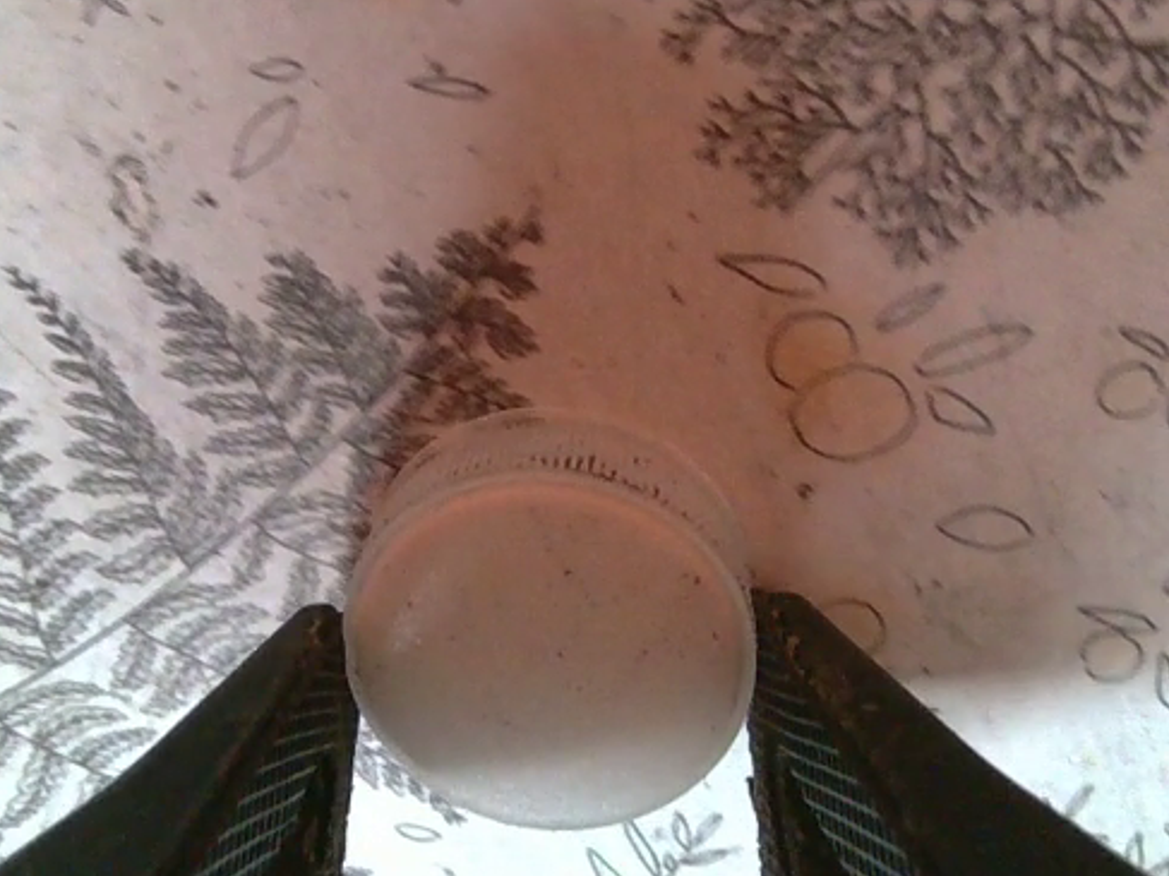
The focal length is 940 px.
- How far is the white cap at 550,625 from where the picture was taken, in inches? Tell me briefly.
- The camera sees the white cap at 550,625 at a depth of 3.3 in.
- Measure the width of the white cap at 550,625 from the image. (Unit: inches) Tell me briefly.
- The white cap at 550,625 has a width of 1.5 in.
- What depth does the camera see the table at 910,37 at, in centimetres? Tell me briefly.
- The table at 910,37 has a depth from the camera of 7.7 cm.
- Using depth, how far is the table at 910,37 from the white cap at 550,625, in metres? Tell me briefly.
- The distance separating the table at 910,37 and the white cap at 550,625 is roughly 0.060 m.
